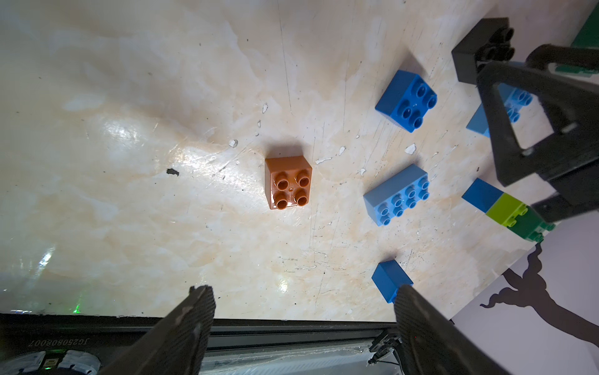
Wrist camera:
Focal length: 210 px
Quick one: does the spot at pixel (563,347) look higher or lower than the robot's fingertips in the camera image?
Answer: Lower.
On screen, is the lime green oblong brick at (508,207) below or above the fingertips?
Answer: Above.
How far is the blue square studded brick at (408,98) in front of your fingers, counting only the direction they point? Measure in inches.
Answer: 3.9 inches.
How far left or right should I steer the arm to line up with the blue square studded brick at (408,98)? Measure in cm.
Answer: 7.8 centimetres to the right.
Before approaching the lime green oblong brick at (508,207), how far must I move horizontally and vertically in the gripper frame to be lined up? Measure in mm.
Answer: 236 millimetres to the right and 46 millimetres down.
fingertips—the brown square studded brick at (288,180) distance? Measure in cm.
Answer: 7.2 centimetres.
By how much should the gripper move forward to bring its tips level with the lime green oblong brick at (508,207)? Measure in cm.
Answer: 13.7 centimetres.
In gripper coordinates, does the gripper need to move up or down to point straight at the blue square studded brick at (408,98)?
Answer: Up.
